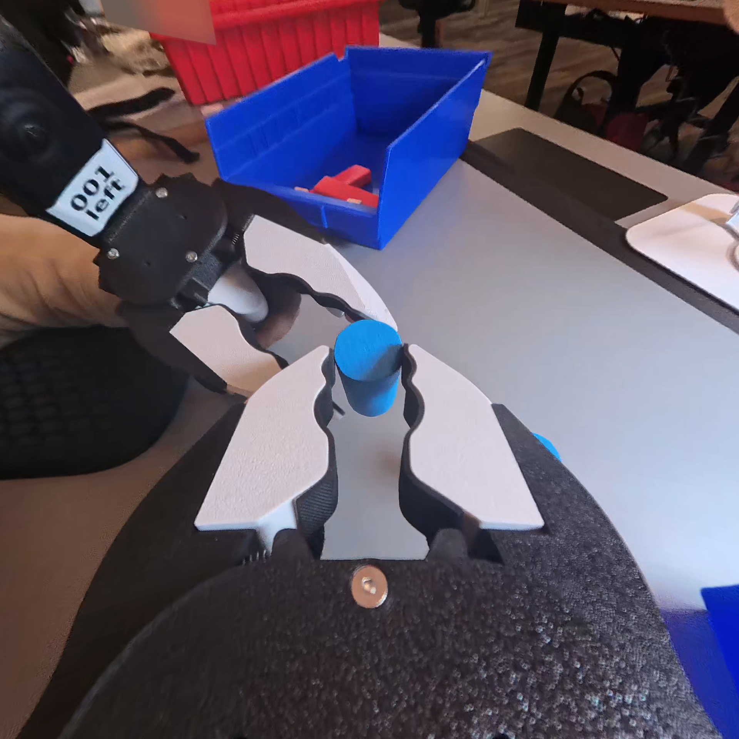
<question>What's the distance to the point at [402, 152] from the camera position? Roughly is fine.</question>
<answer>27 cm.</answer>
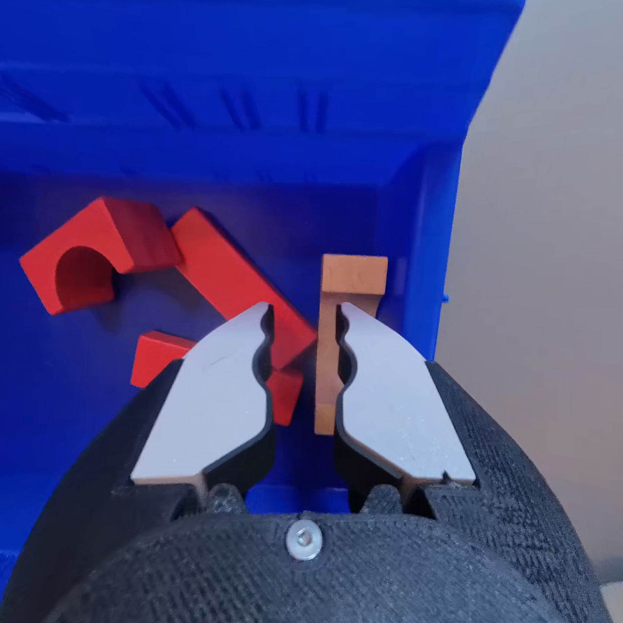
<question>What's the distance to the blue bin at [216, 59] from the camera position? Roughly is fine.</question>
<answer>9 cm.</answer>
